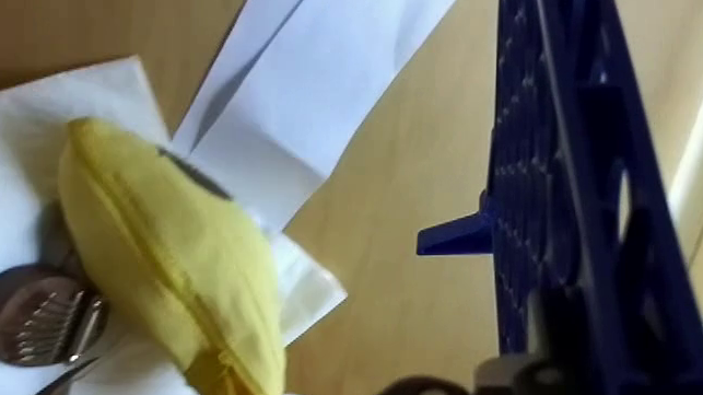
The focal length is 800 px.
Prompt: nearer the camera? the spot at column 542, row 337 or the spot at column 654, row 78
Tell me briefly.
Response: The spot at column 542, row 337 is in front.

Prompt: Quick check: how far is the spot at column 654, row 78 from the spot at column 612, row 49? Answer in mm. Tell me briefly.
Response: My estimate is 461 millimetres.

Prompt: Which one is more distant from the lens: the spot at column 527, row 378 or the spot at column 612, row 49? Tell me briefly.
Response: The spot at column 612, row 49 is farther.

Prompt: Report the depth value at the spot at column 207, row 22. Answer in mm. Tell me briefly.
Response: Estimated at 462 millimetres.

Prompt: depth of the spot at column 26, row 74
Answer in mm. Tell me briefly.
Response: Close to 446 millimetres.

